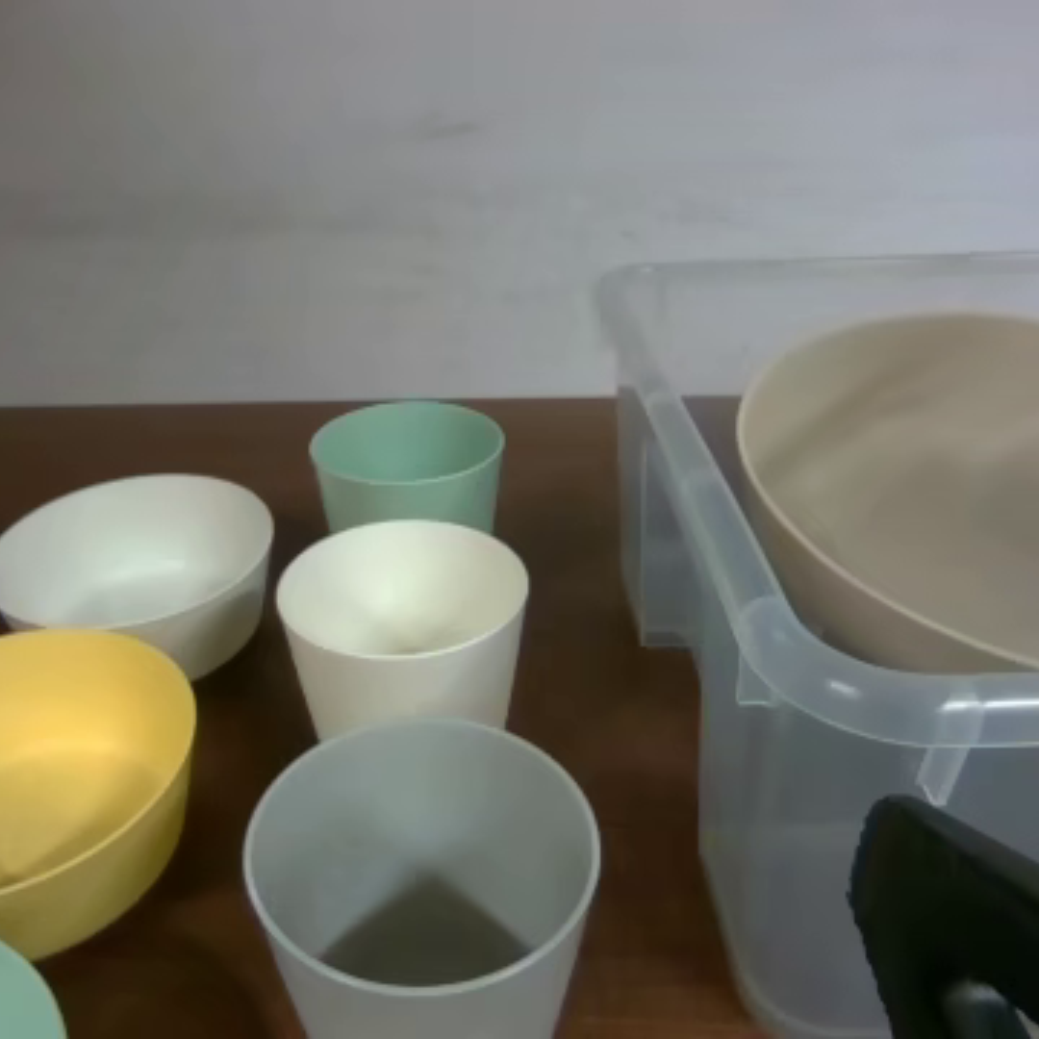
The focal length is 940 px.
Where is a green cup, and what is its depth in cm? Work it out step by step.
Location: (405, 457)
Opposite edges: (315, 464), (497, 468)
Span in pixels = √((497 − 315)² + (468 − 464)²) = 182 px
True span ≈ 7.6 cm
Depth = focal length × true span ÷ span in pixels = 940 × 7.6 ÷ 182 = 39.3 cm
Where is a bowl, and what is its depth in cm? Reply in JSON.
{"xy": [27, 734], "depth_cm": 34.2}
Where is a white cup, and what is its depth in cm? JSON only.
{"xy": [399, 595], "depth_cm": 33.1}
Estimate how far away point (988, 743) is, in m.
0.17
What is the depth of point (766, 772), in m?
0.22
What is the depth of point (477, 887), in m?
0.26
